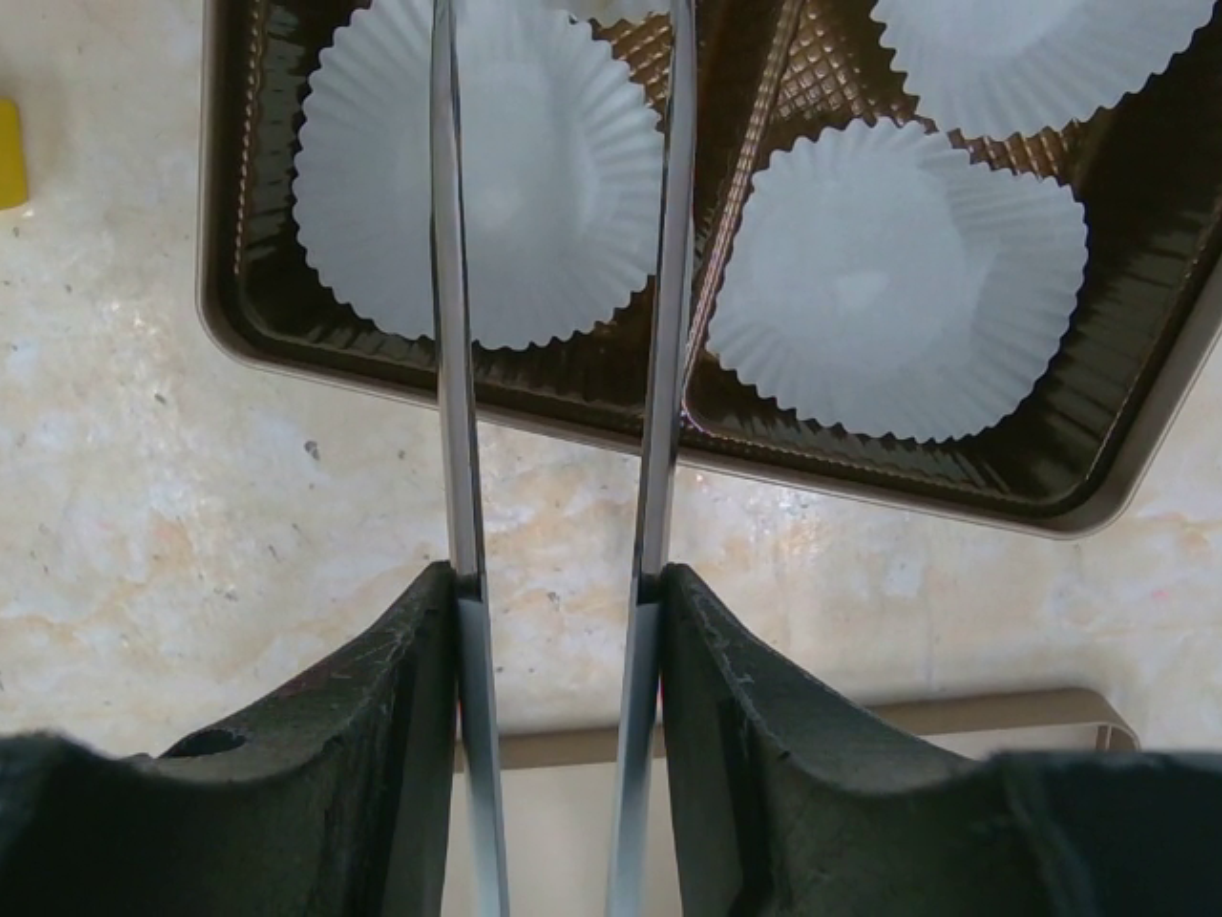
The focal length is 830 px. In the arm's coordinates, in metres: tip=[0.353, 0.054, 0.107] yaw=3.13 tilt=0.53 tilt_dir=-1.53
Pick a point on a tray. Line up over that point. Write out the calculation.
Tray: pixel (1180, 167)
Going straight down, the gripper lands at: (581, 432)
Offset right in the image ≈ 0.126 m
Offset up in the image ≈ 0.072 m
Image right, in the arm's axes = (cos(yaw), sin(yaw)) = (cos(3.13), sin(3.13)) = (-1.000, 0.012)
Image up, in the arm's axes = (-sin(yaw), cos(yaw)) = (-0.012, -1.000)
Move = offset right * image right + offset up * image up = 0.126 * (-1.000, 0.012) + 0.072 * (-0.012, -1.000) = (-0.127, -0.070) m
Goal = tip + move = (0.353, 0.054) + (-0.127, -0.070) = (0.226, -0.016) m
Distance to move = sqrt((-0.127)^2 + (-0.070)^2) = 0.145 m
Lined up before moving (within 0.02 m)? 0.145 >= 0.02, so no
